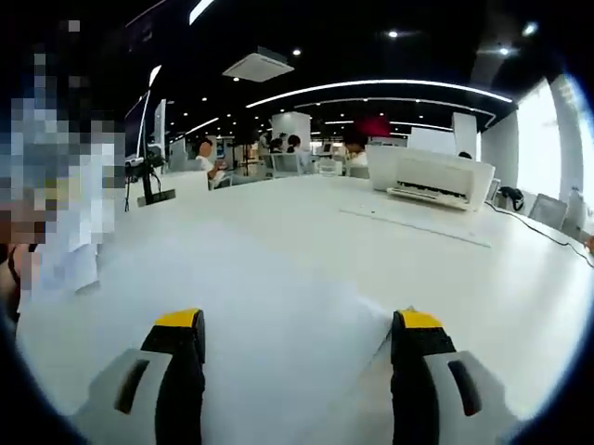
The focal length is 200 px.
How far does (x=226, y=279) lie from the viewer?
0.16 m

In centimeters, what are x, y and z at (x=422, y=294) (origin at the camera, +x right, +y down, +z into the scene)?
(10.3, 5.7, 13.0)

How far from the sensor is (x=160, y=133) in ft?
8.11

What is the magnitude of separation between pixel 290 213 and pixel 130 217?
377 mm

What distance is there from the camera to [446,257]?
0.18m

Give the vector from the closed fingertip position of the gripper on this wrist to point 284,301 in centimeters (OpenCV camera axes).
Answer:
(-2.1, 0.0, 0.6)

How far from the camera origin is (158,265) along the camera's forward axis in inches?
6.54

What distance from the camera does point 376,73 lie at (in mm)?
2707

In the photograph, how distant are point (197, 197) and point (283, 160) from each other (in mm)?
2261

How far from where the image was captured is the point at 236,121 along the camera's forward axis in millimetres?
4672

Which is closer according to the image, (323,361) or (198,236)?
(323,361)

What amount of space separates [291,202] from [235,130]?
5291 mm

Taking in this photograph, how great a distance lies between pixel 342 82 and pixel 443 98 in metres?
2.56

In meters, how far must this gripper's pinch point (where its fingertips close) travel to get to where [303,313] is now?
0.01

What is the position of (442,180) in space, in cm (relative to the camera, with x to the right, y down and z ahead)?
(43.9, -13.7, 46.4)

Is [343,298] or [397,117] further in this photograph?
[397,117]

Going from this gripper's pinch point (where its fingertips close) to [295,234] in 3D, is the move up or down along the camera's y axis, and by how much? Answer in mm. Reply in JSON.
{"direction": "up", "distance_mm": 44}

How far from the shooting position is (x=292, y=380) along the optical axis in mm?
74

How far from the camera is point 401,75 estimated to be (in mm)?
2478

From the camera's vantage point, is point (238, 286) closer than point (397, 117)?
Yes

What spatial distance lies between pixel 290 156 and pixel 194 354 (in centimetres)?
279.9

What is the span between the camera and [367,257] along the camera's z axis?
0.637 ft

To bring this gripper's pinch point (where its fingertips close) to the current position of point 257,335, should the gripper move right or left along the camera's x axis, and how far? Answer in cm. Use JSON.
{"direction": "left", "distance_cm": 3.5}

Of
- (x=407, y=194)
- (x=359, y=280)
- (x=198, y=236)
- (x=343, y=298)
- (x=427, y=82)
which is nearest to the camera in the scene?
(x=343, y=298)

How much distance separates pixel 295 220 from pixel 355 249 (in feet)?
0.41

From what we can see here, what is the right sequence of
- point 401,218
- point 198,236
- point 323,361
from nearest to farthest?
point 323,361 → point 198,236 → point 401,218

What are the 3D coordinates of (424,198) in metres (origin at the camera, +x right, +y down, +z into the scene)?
(0.327, -0.068, 0.424)
